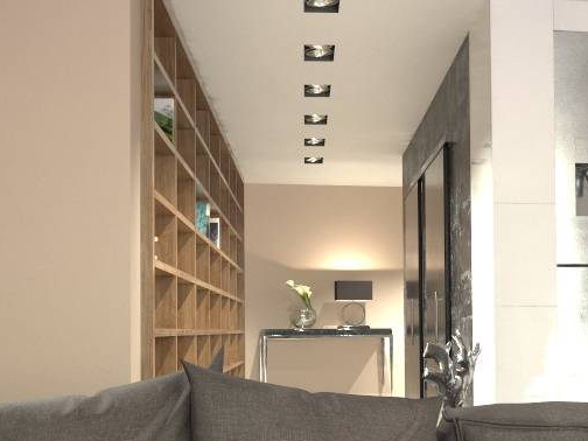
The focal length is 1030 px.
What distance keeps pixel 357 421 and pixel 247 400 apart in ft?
0.64

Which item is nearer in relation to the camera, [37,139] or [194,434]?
[194,434]

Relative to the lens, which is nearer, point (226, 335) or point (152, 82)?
point (152, 82)

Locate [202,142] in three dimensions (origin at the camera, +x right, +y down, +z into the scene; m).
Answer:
(-0.60, -0.51, 7.01)

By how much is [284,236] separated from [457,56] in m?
5.69

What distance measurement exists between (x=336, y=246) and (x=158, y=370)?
6.35 m

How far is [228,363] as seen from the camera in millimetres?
9121

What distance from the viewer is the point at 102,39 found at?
4396 mm

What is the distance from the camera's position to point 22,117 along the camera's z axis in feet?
14.3

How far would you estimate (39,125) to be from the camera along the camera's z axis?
14.3 ft

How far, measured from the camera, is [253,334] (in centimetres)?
1144

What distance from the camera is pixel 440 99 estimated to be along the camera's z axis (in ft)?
22.9

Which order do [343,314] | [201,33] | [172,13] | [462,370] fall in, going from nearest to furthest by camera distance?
[462,370]
[172,13]
[201,33]
[343,314]

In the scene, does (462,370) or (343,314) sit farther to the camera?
(343,314)

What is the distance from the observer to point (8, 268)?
14.1 feet

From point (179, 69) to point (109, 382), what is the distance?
2.61 metres

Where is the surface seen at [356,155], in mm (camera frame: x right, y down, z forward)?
(598, -610, 9783)

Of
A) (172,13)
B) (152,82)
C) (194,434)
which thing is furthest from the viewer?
(172,13)

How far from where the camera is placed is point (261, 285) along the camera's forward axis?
11.5m

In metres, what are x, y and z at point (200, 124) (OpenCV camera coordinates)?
(-0.66, -0.68, 7.48)

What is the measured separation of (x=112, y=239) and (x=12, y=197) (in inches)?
17.3

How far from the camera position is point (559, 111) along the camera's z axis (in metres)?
5.12

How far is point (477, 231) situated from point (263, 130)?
11.4 ft
